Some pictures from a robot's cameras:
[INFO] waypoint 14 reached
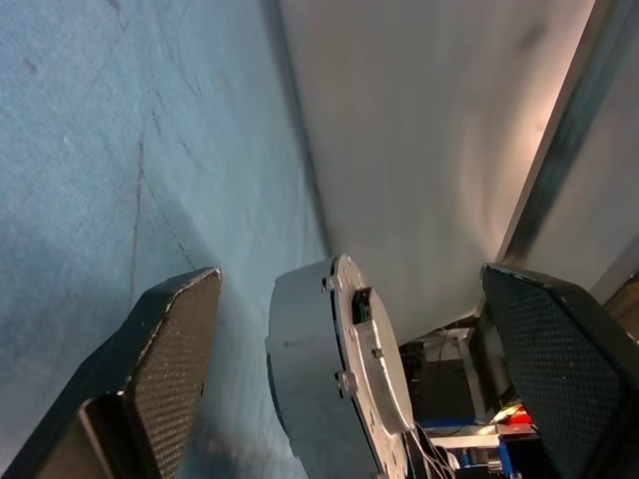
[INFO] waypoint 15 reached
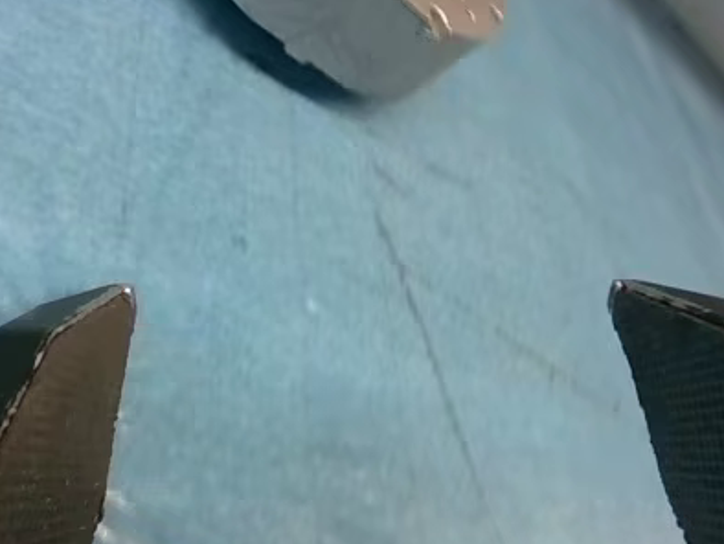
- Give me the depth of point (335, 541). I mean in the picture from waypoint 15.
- 5.3 inches
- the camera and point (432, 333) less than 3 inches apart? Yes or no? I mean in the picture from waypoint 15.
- No
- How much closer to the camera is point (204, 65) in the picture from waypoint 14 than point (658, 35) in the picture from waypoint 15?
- 10.9 inches
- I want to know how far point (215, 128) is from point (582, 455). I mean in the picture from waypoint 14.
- 10.0 inches
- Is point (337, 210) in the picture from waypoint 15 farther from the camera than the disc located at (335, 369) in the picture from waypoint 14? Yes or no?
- Yes
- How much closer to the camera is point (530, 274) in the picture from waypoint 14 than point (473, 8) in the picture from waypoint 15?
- 3.7 inches
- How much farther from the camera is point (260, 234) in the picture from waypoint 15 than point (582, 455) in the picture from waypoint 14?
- 3.2 inches
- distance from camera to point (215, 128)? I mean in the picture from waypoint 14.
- 10.3 inches
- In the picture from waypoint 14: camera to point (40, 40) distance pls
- 4.6 inches
